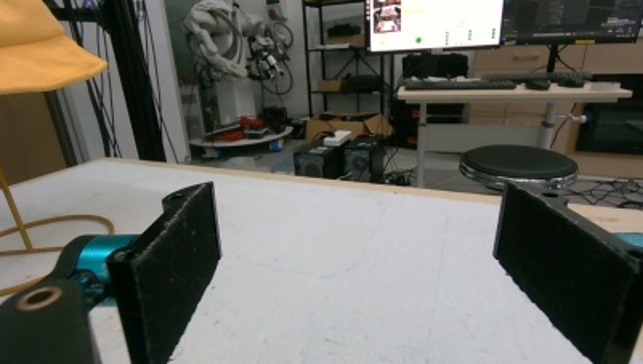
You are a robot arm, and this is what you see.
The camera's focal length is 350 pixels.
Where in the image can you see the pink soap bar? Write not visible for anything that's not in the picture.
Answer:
not visible
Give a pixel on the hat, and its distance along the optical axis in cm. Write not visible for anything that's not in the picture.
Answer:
(29,45), 29.3 centimetres
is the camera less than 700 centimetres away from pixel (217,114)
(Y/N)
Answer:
Y
